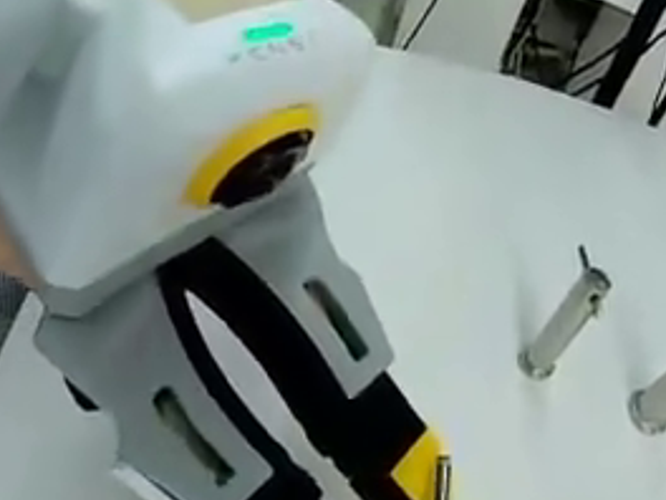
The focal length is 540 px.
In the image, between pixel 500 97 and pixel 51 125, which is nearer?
pixel 51 125

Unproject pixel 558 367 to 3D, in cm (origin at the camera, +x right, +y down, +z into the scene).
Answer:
(11.0, 5.5, 23.9)

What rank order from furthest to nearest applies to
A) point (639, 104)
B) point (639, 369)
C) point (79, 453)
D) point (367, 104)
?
point (639, 104) > point (367, 104) > point (639, 369) > point (79, 453)

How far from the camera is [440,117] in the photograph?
1.288 feet

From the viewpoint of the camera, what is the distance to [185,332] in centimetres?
12.6

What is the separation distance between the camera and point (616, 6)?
1.619 metres

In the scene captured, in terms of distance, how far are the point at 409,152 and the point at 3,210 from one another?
0.947 feet

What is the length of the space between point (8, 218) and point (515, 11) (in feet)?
6.317

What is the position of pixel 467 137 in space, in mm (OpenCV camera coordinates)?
(95, -85, 378)

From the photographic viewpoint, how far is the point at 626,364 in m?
0.246

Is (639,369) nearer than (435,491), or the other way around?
(435,491)

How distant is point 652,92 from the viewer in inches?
67.17

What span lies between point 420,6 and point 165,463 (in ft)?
6.482

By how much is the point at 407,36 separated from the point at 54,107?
198.5 cm

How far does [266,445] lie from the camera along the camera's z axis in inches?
4.87

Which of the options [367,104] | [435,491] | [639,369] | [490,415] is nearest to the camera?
[435,491]

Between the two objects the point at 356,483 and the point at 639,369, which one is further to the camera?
the point at 639,369

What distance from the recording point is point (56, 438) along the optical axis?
0.603 ft

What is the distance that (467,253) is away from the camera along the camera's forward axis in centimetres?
28.7

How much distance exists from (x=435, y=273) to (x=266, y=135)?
20.0 centimetres

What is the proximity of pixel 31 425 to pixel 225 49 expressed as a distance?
0.600 feet

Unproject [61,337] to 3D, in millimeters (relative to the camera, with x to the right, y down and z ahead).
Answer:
(-61, 16, 108)

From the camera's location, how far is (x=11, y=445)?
0.585 feet
